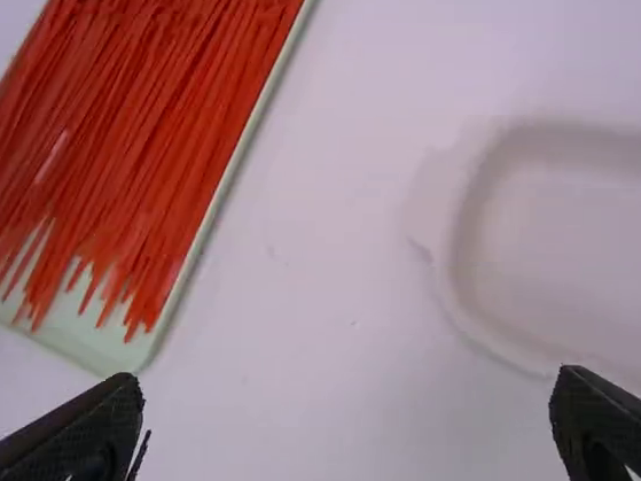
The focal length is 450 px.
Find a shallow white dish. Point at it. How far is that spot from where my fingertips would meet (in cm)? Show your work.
Where the fingertips would meet: at (348, 395), depth ≈ 9.5 cm
Shallow white dish: at (596, 260), depth ≈ 26.4 cm
Ahead = object depth - fingertip depth = 26.4 - 9.5 = 16.9 cm
Right of the fingertips ≈ 14.8 cm
Down from the fingertips ≈ -1.7 cm
Distance = √(ahead² + right² + down²) = √(16.9² + 14.8² + (-1.7)²) = 22.5 cm
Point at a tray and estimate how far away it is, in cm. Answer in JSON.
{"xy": [93, 346], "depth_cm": 32.2}
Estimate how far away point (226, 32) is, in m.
0.36
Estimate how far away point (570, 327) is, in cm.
25.8
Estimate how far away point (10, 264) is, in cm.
35.8
